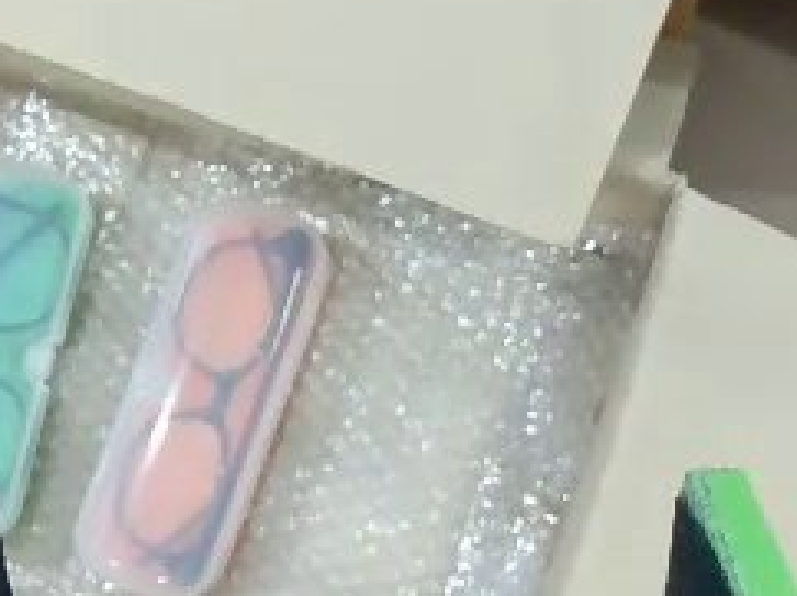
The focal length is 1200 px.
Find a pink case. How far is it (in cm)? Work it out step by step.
Location: (205, 400)
Edge pixels: (134, 592), (277, 213)
Apparent span = √((277 - 134)² + (592 - 213)²) = 405 px
Actual span ≈ 17.0 cm
Distance from the camera = focal length · actual span / apparent span = 1200 · 17.0 / 405 = 50.4 cm
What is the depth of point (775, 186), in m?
0.470
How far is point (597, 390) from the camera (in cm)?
45.9
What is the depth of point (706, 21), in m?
0.499
